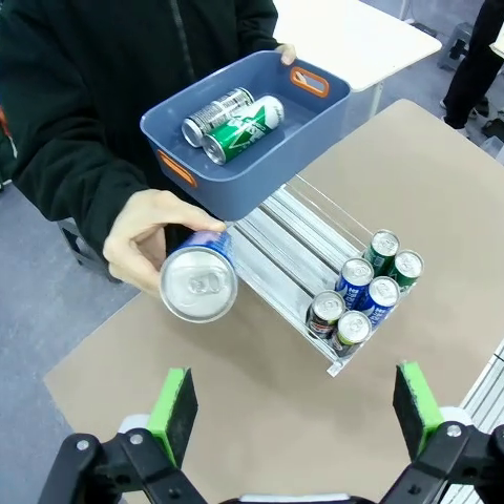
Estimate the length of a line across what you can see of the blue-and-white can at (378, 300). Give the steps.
True size ≈ 4.9 cm
Opposite edges: (367, 290), (390, 310)
Apparent size = √((390 - 367)² + (310 - 290)²) = 30 px
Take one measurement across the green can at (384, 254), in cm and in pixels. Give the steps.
True size ≈ 4.6 cm
Opposite edges: (369, 246), (393, 259)
Apparent size = √((393 - 369)² + (259 - 246)²) = 27 px
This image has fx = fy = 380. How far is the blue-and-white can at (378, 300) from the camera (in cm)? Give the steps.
Depth = focal length · true size / apparent size = 380 · 4.9 / 30 = 62.1 cm
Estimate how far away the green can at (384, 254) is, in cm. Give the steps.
Depth = focal length · true size / apparent size = 380 · 4.6 / 27 = 64.7 cm
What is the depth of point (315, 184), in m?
0.856
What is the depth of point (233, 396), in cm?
63.0
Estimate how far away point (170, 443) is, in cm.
10.7
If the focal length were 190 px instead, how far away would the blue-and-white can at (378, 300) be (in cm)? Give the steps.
Depth = focal length · true size / apparent size = 190 · 4.9 / 30 = 31.0 cm
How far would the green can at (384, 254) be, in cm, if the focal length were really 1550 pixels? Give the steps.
Depth = focal length · true size / apparent size = 1550 · 4.6 / 27 = 264.1 cm
